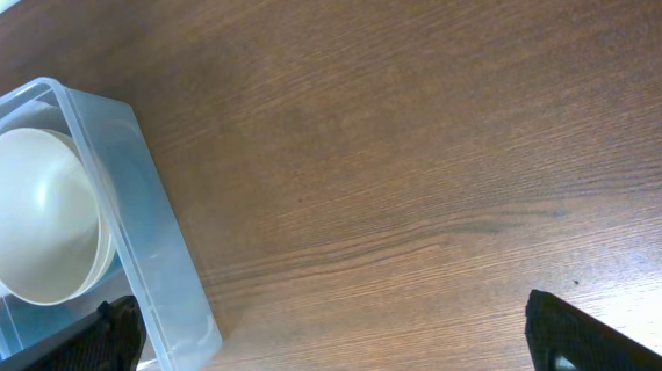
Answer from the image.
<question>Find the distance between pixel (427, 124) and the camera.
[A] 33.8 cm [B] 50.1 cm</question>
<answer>A</answer>
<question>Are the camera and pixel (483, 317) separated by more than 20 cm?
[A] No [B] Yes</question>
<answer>B</answer>
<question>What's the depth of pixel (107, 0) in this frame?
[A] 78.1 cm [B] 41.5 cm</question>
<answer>B</answer>
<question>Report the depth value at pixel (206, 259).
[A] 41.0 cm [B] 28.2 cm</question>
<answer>A</answer>
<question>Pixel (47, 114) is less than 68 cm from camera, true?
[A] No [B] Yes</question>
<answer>B</answer>
